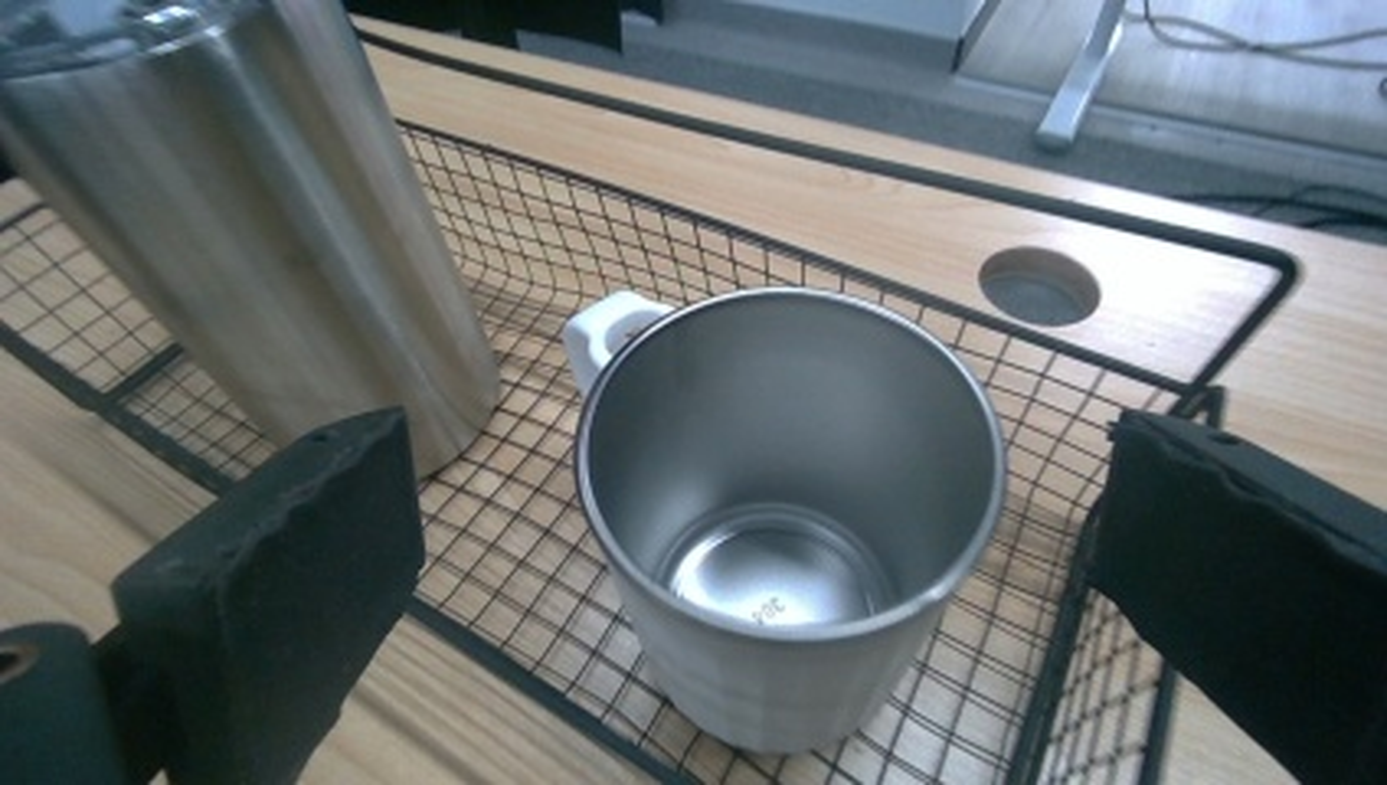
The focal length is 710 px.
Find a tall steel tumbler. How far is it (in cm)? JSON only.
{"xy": [201, 135], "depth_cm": 16.6}
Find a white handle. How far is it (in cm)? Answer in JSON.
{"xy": [603, 325], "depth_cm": 18.8}
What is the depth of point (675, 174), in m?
0.379
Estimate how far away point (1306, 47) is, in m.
1.606
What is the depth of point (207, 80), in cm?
16.0
